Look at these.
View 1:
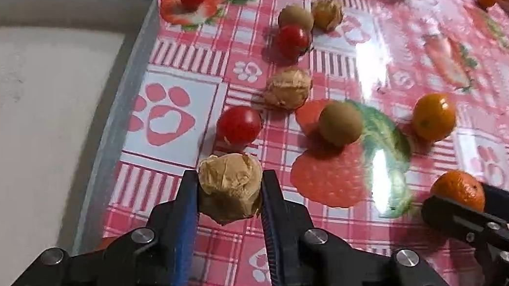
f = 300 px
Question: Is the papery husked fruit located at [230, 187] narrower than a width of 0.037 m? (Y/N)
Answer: Y

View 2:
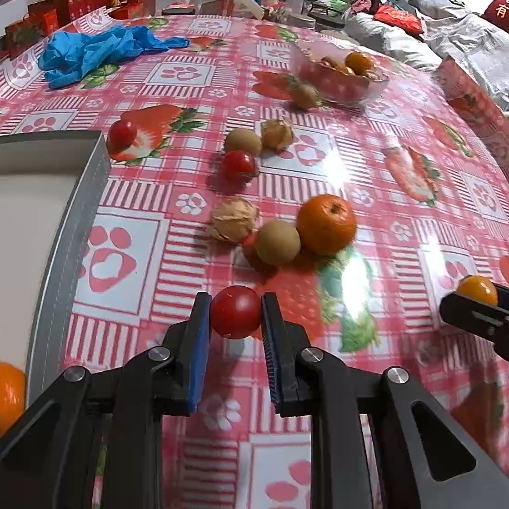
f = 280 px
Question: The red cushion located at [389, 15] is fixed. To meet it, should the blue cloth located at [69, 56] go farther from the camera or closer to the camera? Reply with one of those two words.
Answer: farther

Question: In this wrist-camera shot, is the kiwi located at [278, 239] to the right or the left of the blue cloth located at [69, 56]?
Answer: right

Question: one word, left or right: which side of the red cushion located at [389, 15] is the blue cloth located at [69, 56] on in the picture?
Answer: left

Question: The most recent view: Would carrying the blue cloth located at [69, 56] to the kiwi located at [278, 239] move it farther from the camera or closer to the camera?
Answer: closer

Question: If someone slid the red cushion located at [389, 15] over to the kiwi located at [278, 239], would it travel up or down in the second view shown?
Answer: down

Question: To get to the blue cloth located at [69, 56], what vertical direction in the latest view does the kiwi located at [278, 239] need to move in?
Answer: up

